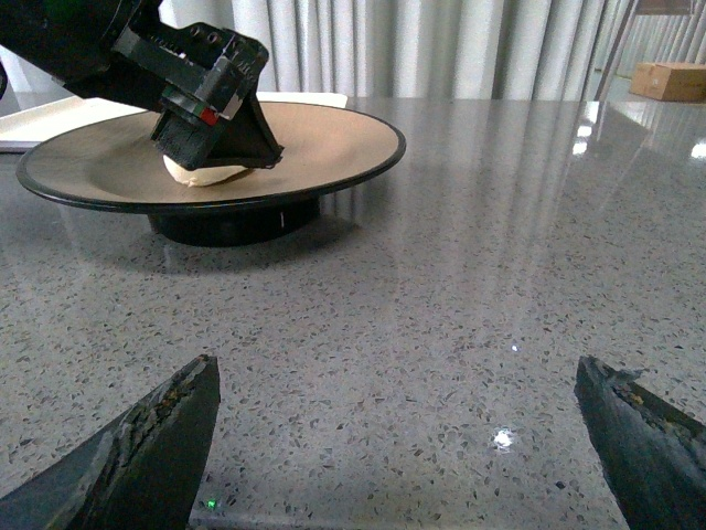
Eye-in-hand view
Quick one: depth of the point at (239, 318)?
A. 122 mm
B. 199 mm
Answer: B.
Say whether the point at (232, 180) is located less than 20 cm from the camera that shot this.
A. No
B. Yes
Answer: A.
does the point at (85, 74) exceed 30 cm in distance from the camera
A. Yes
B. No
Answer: B.
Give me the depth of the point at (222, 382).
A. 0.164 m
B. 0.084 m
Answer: A.
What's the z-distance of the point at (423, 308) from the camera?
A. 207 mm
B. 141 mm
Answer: A.
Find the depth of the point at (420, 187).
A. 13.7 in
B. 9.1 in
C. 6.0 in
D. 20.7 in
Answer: A.
